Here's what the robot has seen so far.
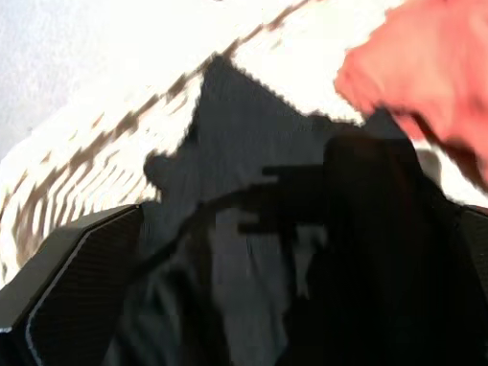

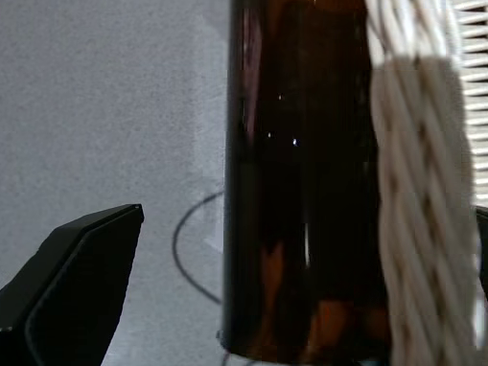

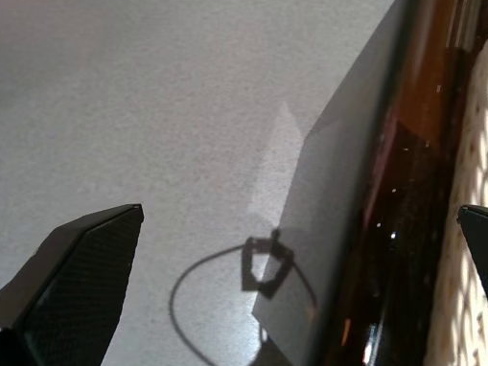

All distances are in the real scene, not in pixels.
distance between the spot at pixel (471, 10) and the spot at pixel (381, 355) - 21.0 centimeters.
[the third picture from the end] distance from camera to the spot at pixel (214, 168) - 16.8 centimeters.
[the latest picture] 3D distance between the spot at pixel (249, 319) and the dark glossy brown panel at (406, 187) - 38.3 centimeters.
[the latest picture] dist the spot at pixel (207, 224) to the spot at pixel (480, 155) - 44.9 centimeters.
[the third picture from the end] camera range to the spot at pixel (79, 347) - 8.0 centimeters.
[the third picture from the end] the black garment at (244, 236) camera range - 16.5 centimeters.
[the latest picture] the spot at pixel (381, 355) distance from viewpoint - 17.8 centimeters.
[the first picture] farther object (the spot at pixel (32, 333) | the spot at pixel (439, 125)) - The spot at pixel (439, 125).
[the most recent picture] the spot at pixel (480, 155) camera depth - 15.7 centimeters.
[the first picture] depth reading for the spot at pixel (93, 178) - 17.2 centimeters.
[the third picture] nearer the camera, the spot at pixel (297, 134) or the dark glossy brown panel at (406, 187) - The dark glossy brown panel at (406, 187).
